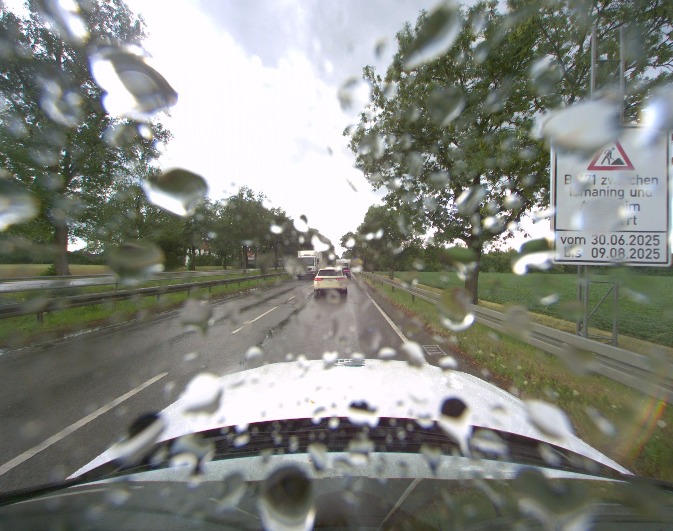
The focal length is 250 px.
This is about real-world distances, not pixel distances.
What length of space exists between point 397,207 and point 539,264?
9.81m

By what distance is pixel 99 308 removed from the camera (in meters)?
8.32

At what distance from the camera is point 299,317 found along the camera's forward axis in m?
7.52

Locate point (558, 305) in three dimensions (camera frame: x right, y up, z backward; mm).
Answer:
(14845, -2795, -17166)

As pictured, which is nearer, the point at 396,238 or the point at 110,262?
the point at 396,238

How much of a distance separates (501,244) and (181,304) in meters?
15.9

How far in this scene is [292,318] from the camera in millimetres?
7357

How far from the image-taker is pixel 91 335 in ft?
18.9

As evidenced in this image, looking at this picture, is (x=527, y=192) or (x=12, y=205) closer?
(x=527, y=192)

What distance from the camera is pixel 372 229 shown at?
27098 mm

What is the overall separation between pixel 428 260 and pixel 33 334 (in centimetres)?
3150

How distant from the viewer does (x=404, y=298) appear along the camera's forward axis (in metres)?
10.5

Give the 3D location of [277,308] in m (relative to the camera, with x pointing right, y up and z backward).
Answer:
(-2.28, -1.60, -9.06)

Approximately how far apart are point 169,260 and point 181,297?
98.4ft

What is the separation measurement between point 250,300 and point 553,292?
28.9 meters

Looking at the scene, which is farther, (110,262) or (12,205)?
(110,262)

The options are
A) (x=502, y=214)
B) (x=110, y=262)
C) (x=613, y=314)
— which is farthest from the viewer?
(x=110, y=262)

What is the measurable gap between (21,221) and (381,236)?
28.7m

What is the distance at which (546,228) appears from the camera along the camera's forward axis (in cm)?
463

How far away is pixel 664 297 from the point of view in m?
21.9

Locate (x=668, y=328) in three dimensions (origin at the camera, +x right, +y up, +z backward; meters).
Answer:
(13.69, -2.65, -10.52)

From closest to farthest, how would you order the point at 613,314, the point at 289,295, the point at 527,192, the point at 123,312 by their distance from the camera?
the point at 527,192, the point at 123,312, the point at 289,295, the point at 613,314

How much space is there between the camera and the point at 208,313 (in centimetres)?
828
